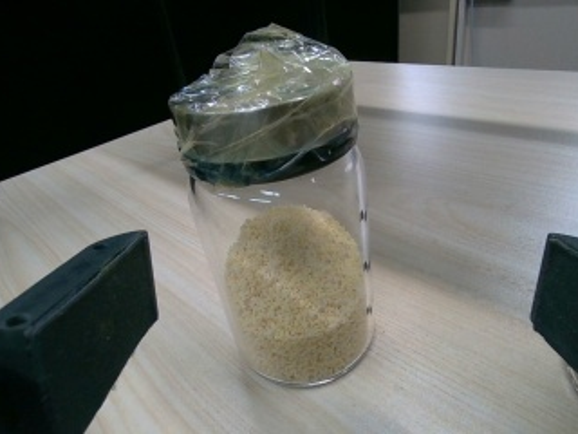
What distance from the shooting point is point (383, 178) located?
28.4cm

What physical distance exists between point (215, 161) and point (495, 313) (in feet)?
0.451

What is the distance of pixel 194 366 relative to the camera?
6.64 inches

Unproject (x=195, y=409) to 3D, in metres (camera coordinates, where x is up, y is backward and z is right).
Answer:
(-0.074, -0.151, -0.035)

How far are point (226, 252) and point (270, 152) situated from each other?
3.8cm

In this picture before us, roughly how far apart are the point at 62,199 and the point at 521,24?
1.652 m

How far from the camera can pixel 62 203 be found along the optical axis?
12.79 inches

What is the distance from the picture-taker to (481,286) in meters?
0.181

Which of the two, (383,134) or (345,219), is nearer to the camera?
(345,219)

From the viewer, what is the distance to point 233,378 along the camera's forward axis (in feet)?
0.526

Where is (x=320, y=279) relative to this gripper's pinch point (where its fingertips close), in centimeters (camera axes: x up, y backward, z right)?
(-1.3, -1.3, -0.3)

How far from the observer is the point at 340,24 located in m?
1.193

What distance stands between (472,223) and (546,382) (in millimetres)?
103

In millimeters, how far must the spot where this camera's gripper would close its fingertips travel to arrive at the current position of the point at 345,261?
19

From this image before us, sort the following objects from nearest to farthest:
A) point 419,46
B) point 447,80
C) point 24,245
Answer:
point 24,245 → point 447,80 → point 419,46

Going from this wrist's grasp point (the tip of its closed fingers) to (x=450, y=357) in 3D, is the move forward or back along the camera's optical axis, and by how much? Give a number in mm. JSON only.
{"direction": "forward", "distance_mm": 40}

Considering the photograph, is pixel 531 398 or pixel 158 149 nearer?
pixel 531 398

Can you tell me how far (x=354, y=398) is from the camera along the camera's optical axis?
14.4cm

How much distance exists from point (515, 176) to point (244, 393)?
0.731 feet

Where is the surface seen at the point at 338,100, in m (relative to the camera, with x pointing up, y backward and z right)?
(0.031, -0.105, 0.013)

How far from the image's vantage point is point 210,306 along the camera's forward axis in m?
0.198

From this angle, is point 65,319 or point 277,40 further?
point 277,40

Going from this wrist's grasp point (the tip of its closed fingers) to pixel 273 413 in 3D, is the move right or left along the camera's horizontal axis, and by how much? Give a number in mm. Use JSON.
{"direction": "left", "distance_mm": 19}

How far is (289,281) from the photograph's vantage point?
0.402ft

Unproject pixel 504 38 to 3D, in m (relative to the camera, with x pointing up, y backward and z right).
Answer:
(0.684, -1.466, 0.830)

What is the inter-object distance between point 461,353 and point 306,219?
3.65 inches

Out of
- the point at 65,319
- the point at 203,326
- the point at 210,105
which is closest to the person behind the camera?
the point at 65,319
